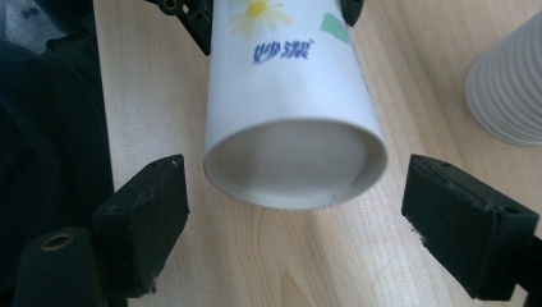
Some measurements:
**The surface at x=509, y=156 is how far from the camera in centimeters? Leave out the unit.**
18.2

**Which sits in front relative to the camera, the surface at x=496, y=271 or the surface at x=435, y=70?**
surface at x=496, y=271

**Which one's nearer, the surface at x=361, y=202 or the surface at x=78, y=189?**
surface at x=361, y=202

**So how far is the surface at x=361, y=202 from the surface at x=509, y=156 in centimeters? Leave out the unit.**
10.3

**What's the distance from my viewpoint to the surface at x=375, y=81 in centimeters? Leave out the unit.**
19.7

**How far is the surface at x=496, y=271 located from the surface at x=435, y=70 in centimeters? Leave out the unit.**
17.1

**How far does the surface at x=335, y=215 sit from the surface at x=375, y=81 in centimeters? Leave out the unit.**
9.9

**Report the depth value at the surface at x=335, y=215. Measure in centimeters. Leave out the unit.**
17.9

